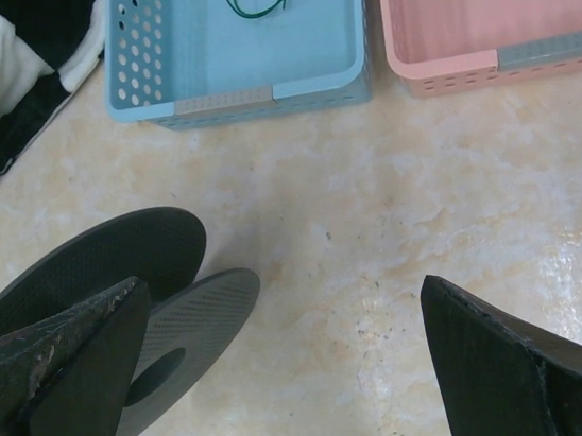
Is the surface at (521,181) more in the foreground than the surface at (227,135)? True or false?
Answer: true
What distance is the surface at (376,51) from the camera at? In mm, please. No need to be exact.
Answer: 382 millimetres
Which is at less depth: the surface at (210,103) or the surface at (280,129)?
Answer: the surface at (210,103)
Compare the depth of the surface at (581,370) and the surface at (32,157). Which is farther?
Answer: the surface at (32,157)
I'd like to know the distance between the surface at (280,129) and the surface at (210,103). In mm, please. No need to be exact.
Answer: 88 millimetres
